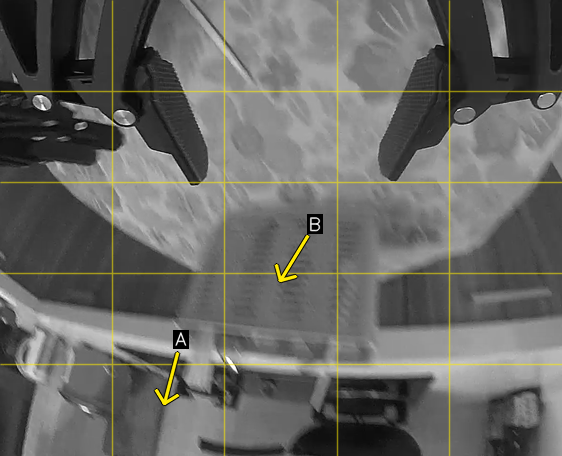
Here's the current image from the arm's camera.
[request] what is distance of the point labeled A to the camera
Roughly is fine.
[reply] 1042 mm
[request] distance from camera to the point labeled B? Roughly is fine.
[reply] 275 mm
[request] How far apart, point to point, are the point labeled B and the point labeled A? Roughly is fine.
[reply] 1130 mm
